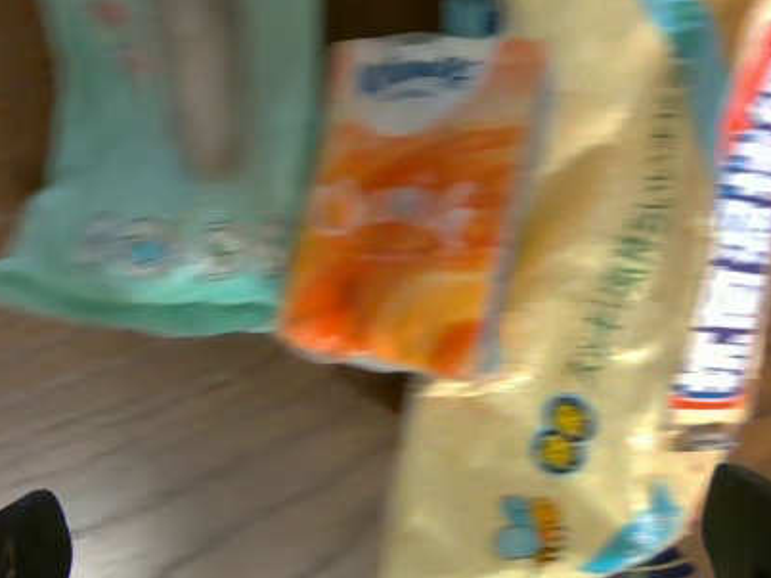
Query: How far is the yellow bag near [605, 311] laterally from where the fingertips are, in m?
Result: Right 0.051 m.
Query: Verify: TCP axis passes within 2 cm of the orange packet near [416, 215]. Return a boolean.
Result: False
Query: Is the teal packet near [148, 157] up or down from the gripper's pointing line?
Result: Up.
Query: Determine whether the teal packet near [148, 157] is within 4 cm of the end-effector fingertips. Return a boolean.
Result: False
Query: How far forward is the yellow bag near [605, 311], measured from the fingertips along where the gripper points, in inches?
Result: 2.0 in.
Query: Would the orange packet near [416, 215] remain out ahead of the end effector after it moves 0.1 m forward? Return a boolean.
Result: False
